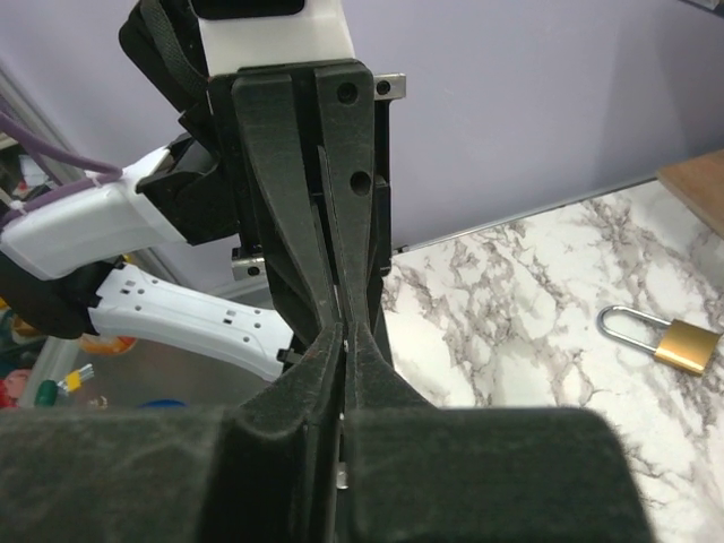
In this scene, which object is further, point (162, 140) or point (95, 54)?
point (162, 140)

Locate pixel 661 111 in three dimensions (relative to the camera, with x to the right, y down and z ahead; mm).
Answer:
(437, -240, 647)

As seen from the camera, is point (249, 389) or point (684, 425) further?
point (249, 389)

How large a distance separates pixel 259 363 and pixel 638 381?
1.314 ft

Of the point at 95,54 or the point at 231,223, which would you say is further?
the point at 95,54

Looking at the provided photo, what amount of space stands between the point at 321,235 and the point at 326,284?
0.73 inches

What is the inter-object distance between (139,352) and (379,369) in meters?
0.726

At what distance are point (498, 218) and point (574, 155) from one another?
151mm

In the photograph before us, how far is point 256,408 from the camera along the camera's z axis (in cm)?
7.9

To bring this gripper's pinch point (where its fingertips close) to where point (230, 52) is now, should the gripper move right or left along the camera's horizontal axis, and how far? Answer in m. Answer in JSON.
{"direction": "left", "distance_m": 0.045}

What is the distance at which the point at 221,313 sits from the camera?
444mm

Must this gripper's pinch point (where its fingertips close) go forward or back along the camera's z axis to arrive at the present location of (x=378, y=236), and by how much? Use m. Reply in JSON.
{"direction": "forward", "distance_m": 0.061}

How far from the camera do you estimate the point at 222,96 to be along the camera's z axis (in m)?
0.163

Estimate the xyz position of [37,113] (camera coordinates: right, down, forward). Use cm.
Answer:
(-39.0, -19.1, 52.3)

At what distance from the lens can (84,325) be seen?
42.2cm

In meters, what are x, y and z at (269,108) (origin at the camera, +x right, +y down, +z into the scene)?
(-0.034, -0.059, 0.157)

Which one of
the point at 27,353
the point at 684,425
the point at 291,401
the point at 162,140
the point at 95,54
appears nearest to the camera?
the point at 291,401

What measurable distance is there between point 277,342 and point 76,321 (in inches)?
7.48

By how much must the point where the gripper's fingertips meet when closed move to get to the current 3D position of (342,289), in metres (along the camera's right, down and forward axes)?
(-0.002, -0.014, 0.012)

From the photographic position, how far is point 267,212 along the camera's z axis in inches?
7.10

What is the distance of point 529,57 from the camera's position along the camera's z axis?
571 millimetres

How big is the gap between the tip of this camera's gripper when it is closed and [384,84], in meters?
0.101

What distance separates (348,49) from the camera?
0.572ft

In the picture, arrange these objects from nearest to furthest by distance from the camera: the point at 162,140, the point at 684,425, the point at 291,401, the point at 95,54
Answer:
the point at 291,401 → the point at 684,425 → the point at 95,54 → the point at 162,140

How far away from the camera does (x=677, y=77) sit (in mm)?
613

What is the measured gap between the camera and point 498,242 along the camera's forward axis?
2.196 feet

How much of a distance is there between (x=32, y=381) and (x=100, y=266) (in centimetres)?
47.7
